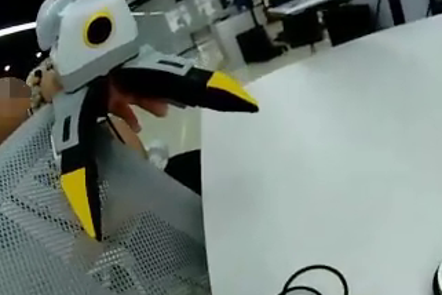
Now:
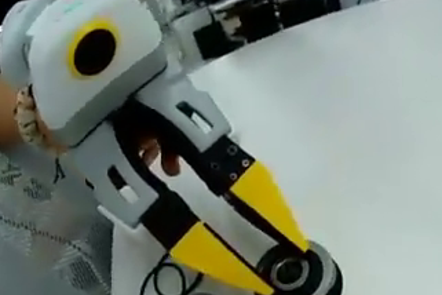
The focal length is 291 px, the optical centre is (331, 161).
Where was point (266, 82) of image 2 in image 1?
[359, 92]
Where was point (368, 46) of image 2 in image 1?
out of view
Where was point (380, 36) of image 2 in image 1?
out of view
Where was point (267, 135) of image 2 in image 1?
[383, 150]
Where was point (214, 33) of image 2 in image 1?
[257, 37]
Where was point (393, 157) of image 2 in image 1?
out of view
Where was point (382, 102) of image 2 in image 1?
out of view
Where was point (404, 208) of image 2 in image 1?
out of view
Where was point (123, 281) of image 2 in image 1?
out of view
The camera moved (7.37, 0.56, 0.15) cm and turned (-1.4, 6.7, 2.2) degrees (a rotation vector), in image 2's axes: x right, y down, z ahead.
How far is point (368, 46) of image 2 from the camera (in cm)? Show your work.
In image 1: out of view, so can't triangulate
Estimated depth ≈ 38.0 cm
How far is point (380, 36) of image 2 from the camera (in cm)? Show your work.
In image 1: out of view, so can't triangulate
Estimated depth ≈ 40.4 cm
